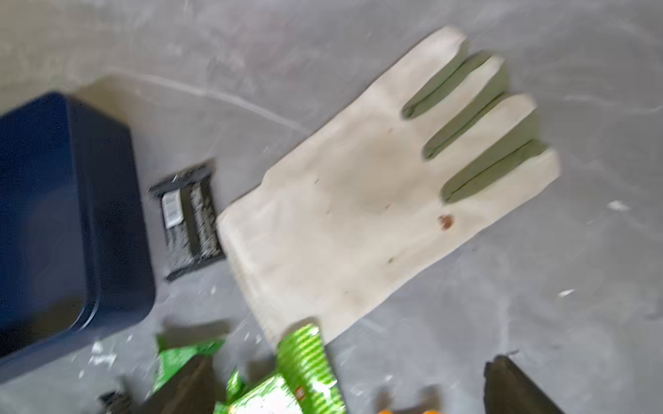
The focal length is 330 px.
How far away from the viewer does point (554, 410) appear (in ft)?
0.238

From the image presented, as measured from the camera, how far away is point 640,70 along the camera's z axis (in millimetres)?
235

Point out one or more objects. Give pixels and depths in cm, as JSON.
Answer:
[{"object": "pale work glove", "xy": [372, 192], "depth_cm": 25.3}]

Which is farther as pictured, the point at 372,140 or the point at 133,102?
the point at 133,102

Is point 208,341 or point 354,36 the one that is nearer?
point 208,341

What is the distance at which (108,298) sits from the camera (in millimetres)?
238

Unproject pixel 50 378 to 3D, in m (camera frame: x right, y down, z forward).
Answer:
(-0.230, 0.129, 0.290)

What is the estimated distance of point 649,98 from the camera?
230mm

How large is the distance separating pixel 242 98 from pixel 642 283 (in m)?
0.328

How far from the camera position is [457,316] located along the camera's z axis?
0.234m

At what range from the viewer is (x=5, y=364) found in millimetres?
241

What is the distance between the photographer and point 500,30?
26.2 centimetres

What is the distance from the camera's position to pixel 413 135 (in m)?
0.253

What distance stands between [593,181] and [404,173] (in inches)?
5.16

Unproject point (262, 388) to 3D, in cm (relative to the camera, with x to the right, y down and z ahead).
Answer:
(-4.8, 11.8, 24.6)

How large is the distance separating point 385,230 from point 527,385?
0.557ft

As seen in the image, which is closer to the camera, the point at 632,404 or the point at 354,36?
the point at 632,404

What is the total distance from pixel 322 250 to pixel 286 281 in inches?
1.39
